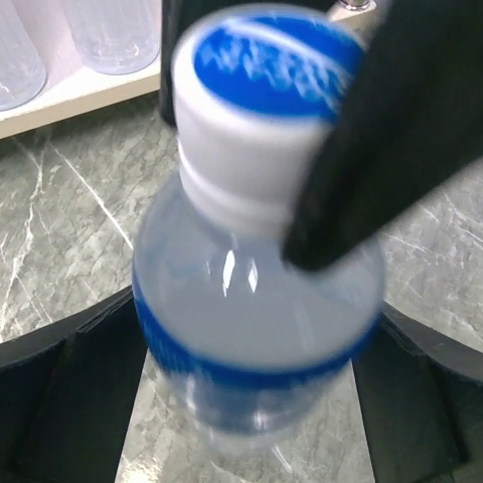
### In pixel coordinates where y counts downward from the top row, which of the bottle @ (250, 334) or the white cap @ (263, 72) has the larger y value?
the bottle

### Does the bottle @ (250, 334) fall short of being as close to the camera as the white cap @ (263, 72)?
yes

